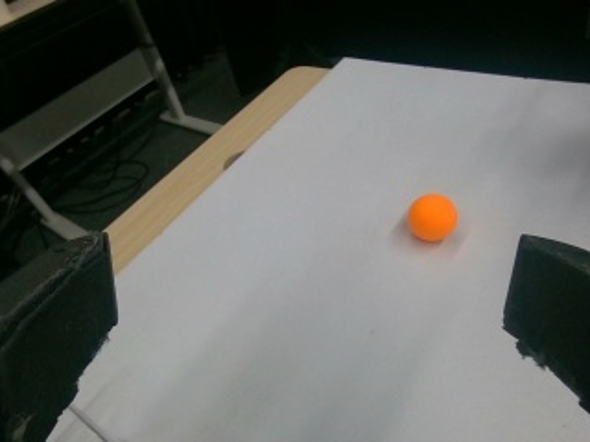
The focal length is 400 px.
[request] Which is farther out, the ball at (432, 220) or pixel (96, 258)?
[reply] the ball at (432, 220)
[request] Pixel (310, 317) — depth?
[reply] 0.328 m
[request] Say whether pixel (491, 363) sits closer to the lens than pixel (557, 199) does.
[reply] yes
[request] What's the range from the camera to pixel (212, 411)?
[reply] 0.288 m
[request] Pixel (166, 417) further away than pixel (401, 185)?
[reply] no
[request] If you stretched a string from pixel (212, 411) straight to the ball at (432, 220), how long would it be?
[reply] 0.227 m
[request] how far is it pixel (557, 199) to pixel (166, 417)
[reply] 0.377 m
